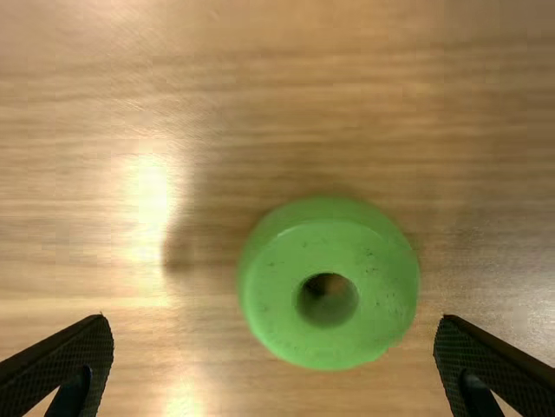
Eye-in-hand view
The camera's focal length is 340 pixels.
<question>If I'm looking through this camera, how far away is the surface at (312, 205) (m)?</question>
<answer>about 0.094 m</answer>
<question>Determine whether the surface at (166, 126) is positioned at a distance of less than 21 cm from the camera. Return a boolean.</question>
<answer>true</answer>
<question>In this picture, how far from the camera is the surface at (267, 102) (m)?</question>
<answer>about 0.098 m</answer>
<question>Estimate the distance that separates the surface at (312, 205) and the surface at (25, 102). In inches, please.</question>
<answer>about 3.7 in</answer>
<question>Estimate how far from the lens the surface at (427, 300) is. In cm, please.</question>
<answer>about 11.2 cm</answer>
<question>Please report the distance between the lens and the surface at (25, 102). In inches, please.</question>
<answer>about 4.0 in</answer>
